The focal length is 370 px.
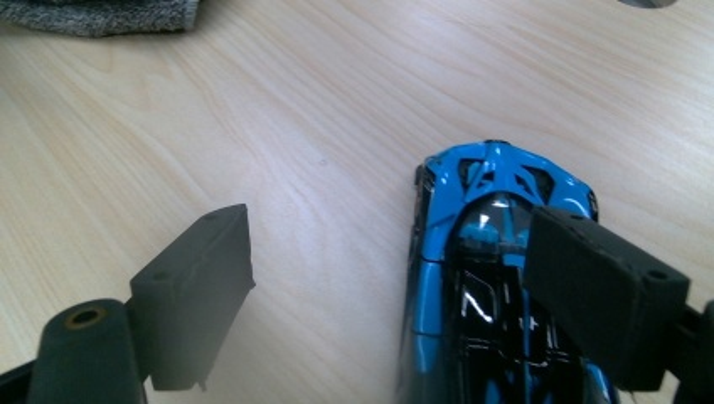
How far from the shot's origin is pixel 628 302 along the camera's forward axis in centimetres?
6.4

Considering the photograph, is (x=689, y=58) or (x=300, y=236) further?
(x=689, y=58)

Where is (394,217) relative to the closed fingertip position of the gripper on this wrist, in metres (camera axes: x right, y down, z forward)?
(0.008, -0.002, 0.048)

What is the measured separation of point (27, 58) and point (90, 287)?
6.22 inches

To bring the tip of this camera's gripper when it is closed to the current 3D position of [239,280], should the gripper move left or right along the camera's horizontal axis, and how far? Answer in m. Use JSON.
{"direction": "left", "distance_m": 0.037}

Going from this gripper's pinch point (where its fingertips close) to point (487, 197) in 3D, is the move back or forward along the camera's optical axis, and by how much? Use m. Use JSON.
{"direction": "forward", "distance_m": 0.022}

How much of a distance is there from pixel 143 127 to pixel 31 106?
0.068m

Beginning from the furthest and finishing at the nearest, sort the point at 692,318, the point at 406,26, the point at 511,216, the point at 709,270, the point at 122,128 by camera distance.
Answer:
the point at 406,26 > the point at 122,128 > the point at 709,270 > the point at 511,216 > the point at 692,318

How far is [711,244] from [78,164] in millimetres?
287

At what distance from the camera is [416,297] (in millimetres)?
121

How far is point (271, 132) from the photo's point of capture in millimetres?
183

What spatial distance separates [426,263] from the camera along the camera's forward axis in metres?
0.124

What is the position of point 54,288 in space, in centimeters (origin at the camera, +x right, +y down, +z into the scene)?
(-12.4, 3.5, 15.0)

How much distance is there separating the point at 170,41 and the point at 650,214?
26.5 cm

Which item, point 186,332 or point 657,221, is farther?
point 657,221

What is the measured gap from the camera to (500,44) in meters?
0.207

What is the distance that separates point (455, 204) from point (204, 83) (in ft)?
0.496

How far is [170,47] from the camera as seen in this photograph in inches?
8.39

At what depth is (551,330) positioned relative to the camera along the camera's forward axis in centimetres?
9.6

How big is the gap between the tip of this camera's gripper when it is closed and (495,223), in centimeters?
4.3

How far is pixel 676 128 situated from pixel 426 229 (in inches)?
5.74

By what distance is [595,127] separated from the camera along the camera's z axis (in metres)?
0.179

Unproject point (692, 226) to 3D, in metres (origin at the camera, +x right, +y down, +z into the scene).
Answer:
(0.143, 0.010, 0.154)

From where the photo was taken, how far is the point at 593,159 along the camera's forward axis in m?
0.171

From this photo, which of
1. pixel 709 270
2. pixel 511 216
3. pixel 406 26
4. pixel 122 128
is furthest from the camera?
pixel 406 26

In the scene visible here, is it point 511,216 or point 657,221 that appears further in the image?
point 657,221

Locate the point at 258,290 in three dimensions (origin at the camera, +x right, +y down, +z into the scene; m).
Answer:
(-0.039, 0.035, 0.147)
